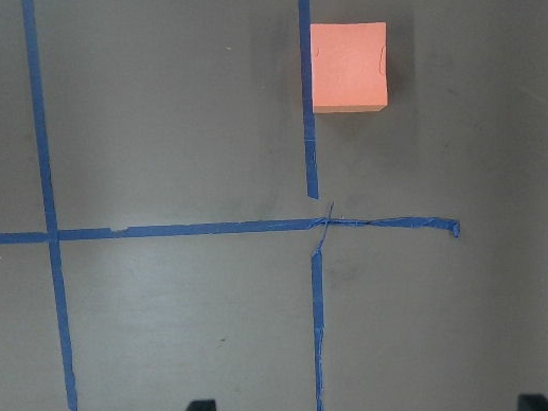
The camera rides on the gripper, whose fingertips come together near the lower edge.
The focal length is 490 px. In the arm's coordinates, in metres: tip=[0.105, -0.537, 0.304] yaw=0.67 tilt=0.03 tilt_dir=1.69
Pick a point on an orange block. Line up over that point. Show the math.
Orange block: at (348, 52)
Going straight down, the gripper lands at: (337, 266)
Error right in the picture ≈ 0.010 m
Error up in the picture ≈ 0.181 m
Picture right, in the arm's axes = (cos(yaw), sin(yaw)) = (cos(0.67), sin(0.67)) = (0.784, 0.621)
Picture up, in the arm's axes = (-sin(yaw), cos(yaw)) = (-0.621, 0.784)
Move = error right × picture right + error up × picture up = 0.010 × (0.784, 0.621) + 0.181 × (-0.621, 0.784) = (-0.105, 0.148) m
Target = tip + move = (0.105, -0.537) + (-0.105, 0.148) = (0.000, -0.389) m
Length of the move = √((-0.105)² + 0.148²) = 0.181 m
Lined up to begin with (within 0.02 m)? 0.181 ≥ 0.02, so no
